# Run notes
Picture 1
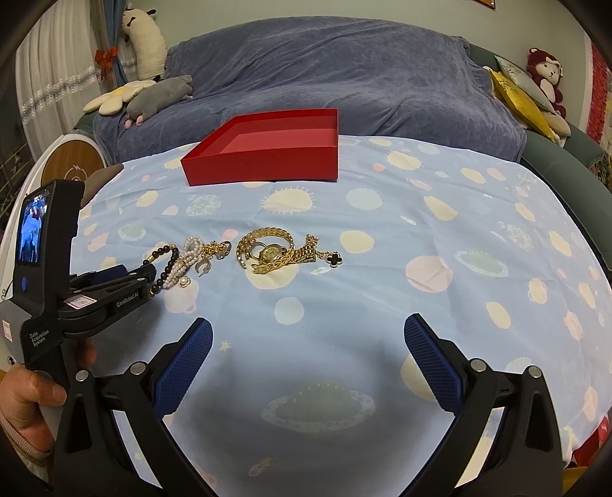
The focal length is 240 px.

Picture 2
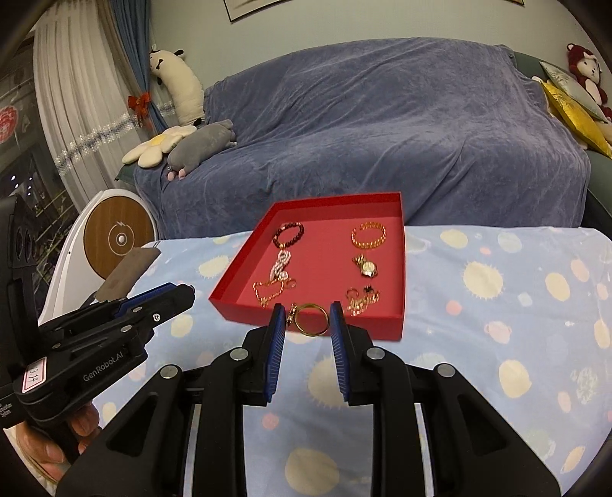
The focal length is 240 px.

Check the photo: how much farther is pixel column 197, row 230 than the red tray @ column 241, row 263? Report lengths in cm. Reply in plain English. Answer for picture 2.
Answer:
The depth of pixel column 197, row 230 minus the depth of the red tray @ column 241, row 263 comes out to 73.6 centimeters.
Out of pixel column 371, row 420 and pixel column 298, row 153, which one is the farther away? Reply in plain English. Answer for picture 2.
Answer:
As for pixel column 371, row 420 and pixel column 298, row 153, the farther away is pixel column 298, row 153.
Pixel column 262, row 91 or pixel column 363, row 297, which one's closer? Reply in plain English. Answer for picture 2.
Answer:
Weighing pixel column 363, row 297 against pixel column 262, row 91 for camera distance, the nearer is pixel column 363, row 297.
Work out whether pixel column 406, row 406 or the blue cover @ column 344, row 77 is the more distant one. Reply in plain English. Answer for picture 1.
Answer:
As for pixel column 406, row 406 and the blue cover @ column 344, row 77, the farther away is the blue cover @ column 344, row 77.
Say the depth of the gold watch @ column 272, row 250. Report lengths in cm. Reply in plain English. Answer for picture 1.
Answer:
The gold watch @ column 272, row 250 appears at a camera distance of 23.2 centimeters.
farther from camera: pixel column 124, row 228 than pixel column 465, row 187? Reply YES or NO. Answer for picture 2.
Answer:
YES
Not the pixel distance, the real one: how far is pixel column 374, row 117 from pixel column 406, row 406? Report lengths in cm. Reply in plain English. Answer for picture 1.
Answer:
The estimated distance from pixel column 406, row 406 to pixel column 374, row 117 is 89.5 centimeters.
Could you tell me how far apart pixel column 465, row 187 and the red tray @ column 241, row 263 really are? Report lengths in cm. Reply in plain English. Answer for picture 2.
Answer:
From pixel column 465, row 187 to the red tray @ column 241, row 263 it is 71.5 centimeters.
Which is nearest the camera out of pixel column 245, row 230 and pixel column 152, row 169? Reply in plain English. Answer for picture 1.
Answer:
Out of pixel column 245, row 230 and pixel column 152, row 169, closest to the camera is pixel column 245, row 230.
